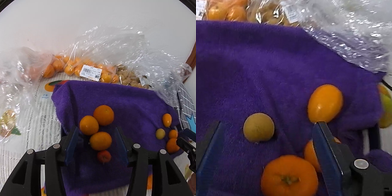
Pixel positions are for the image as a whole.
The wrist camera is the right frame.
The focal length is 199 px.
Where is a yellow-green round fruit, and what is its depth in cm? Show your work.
Position in the image: (258, 127)
Edge pixels: (243, 129), (274, 125)
Size in the image = sqrt((274 - 243)^2 + (129 - 125)^2) = 31 px
Real size: about 2.8 cm
Distance from the camera = focal length * real size / size in the image = 199 * 2.8 / 31 = 18.0 cm
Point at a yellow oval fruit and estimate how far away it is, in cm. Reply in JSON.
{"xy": [325, 104], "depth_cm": 17.6}
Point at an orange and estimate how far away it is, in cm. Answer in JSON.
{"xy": [289, 179], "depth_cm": 11.9}
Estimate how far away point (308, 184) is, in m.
0.119
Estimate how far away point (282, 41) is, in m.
0.248
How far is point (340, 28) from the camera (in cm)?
22.9
